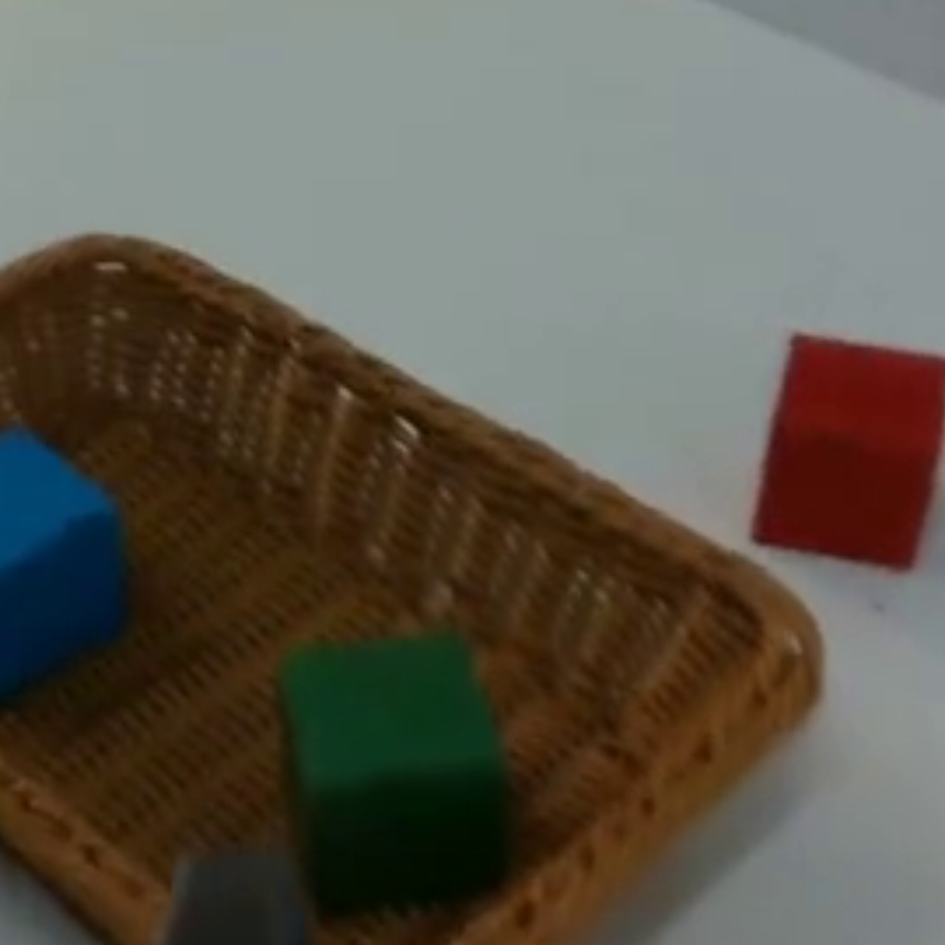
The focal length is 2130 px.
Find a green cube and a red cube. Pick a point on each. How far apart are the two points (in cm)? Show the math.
Green cube: at (400, 799), depth ~ 52.0 cm
Red cube: at (859, 425), depth ~ 63.4 cm
Difference in the image plane ~ 17.3 cm
Depth difference = 63.4 - 52.0 = 11.4 cm
Distance = sqrt(difference in the image plane**2 + depth difference**2) = sqrt(17.3**2 + 11.4**2) = 20.7 cm
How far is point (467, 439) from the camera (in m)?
0.61
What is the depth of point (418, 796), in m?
0.52
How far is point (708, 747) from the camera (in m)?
0.52
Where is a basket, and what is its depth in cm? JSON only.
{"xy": [306, 502], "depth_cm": 66.0}
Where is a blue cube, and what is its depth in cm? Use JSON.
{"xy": [5, 547], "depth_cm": 58.8}
